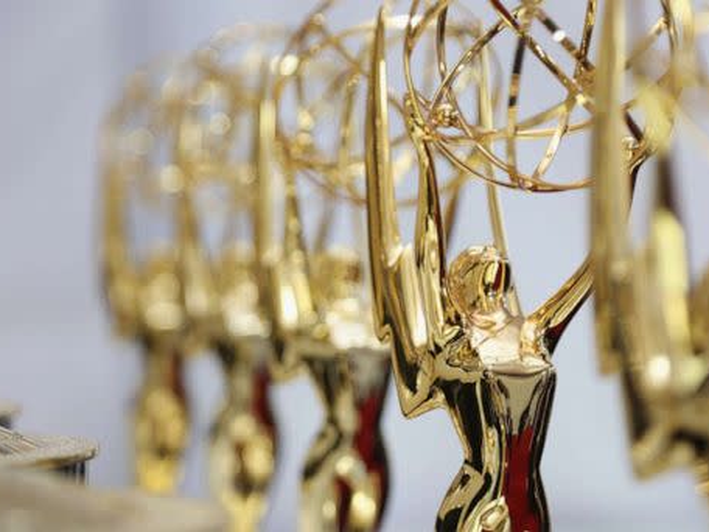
From where the picture was taken, the surface at column 450, row 372 is about 62.2 centimetres away.
Looking at the surface at column 544, row 218 and the blurred gold statuette at column 151, row 269, what sits nearer the lens is the blurred gold statuette at column 151, row 269.
The surface at column 198, row 296 is at a depth of 100.9 centimetres.
Judging by eye, the surface at column 484, row 349 is 61.7 centimetres from the camera.
The estimated distance from the blurred gold statuette at column 151, row 269 to the surface at column 484, row 349 is 54.2 centimetres.
The real-world distance between the surface at column 198, row 296 and the surface at column 544, row 218 is approximately 52.6 centimetres.
